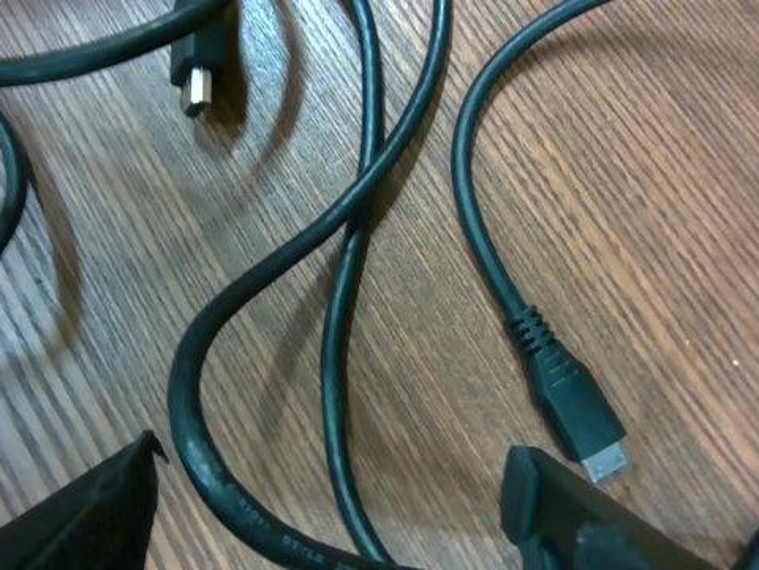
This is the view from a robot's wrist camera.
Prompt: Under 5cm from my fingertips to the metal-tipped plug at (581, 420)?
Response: no

